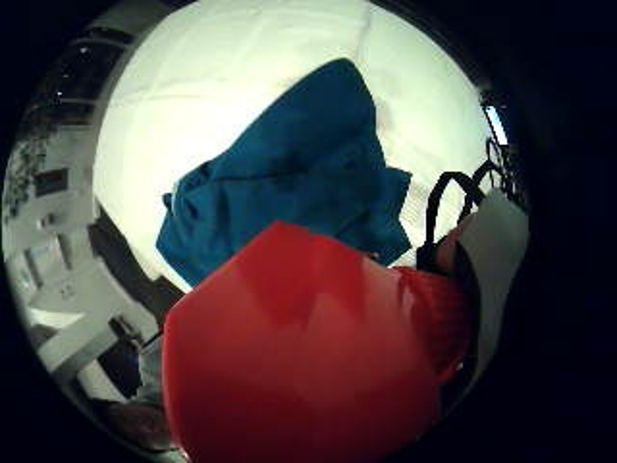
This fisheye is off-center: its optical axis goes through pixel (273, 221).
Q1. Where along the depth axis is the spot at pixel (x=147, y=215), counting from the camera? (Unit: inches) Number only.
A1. 10.5

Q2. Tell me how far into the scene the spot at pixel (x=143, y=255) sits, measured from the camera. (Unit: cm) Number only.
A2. 30.8

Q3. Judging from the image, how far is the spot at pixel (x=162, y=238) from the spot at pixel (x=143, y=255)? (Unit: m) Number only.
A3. 0.147

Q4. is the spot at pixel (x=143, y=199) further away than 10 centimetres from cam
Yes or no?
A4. Yes

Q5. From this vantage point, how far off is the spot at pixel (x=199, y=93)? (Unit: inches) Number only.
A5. 7.2

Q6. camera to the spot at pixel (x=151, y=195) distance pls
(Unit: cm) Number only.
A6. 25.2

